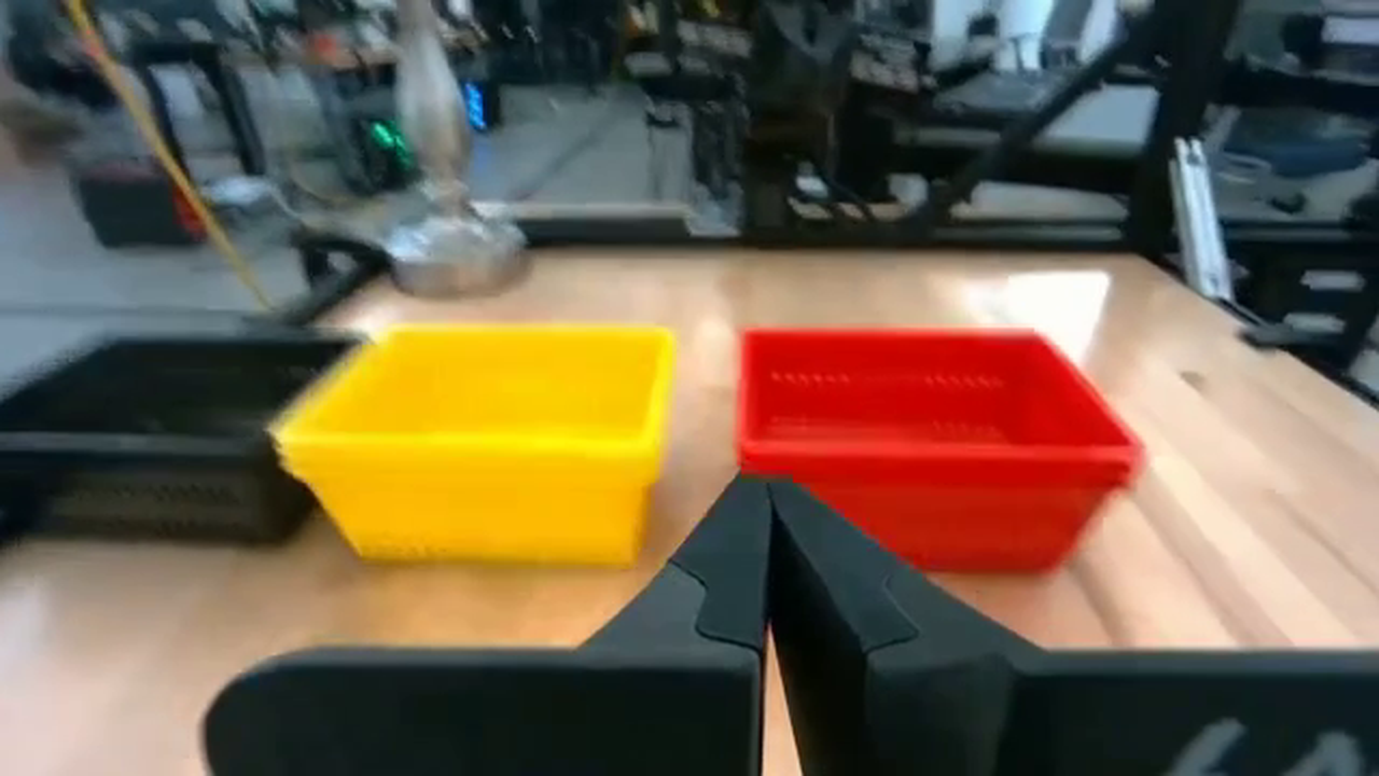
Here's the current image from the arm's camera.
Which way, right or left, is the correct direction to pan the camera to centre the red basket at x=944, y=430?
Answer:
right
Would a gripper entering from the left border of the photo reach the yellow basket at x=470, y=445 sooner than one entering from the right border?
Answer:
yes
